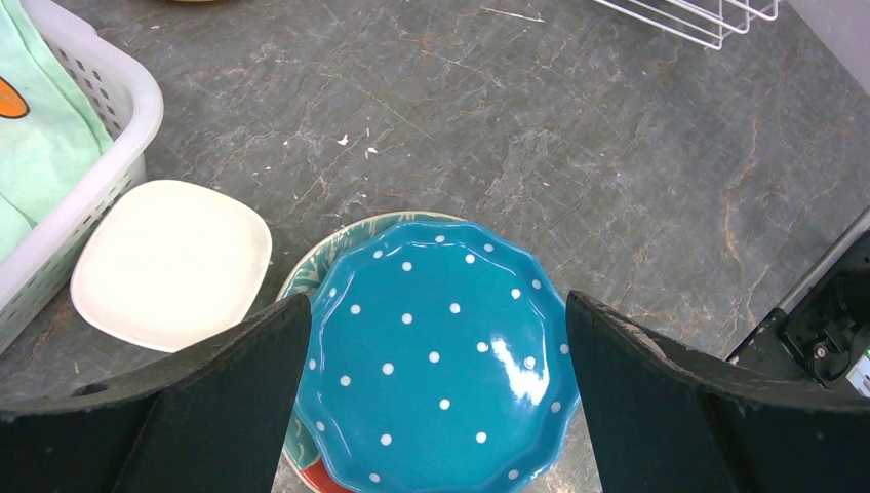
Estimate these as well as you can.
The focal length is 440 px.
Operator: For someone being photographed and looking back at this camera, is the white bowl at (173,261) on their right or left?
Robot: Right.
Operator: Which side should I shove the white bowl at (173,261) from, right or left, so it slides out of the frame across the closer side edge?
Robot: Right.
